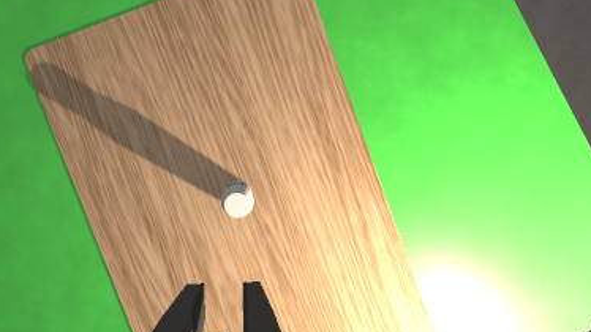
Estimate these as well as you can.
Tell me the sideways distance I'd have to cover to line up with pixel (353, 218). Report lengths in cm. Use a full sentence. The lateral move that lines the hand up with pixel (353, 218) is 17.6 centimetres right.
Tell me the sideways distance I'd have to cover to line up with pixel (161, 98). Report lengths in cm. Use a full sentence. The lateral move that lines the hand up with pixel (161, 98) is 10.7 centimetres left.
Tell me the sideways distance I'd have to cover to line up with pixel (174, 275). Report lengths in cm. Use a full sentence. The lateral move that lines the hand up with pixel (174, 275) is 9.0 centimetres left.
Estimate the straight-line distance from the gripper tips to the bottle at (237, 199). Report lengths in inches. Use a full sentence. Measured from the fingertips, the bottle at (237, 199) is 10.1 inches away.
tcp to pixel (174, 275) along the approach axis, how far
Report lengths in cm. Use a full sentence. In the pointing direction, the distance still to close between the jaws and pixel (174, 275) is 35.6 centimetres.
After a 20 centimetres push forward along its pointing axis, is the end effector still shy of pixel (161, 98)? Yes.
